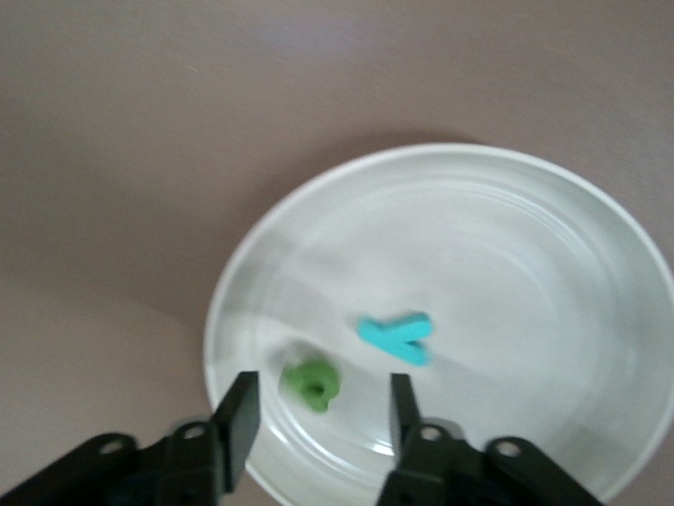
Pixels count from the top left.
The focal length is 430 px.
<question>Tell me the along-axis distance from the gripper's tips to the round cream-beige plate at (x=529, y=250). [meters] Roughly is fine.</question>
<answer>Estimated 0.02 meters.</answer>
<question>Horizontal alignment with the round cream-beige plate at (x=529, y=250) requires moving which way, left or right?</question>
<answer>Right, as far as I can tell.</answer>
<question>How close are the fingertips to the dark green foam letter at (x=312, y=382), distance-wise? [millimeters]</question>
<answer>That's about 41 millimeters.</answer>
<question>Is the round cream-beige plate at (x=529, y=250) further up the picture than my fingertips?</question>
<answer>Yes.</answer>
